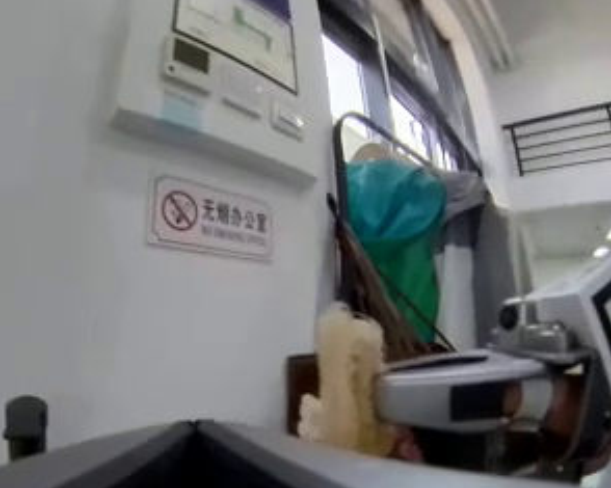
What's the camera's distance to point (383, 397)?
~0.163 m
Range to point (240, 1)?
~0.579 m
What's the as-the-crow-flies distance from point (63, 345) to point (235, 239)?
~0.331 m
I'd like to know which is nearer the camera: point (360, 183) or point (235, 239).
point (235, 239)
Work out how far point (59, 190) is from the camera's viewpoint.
~0.317 m
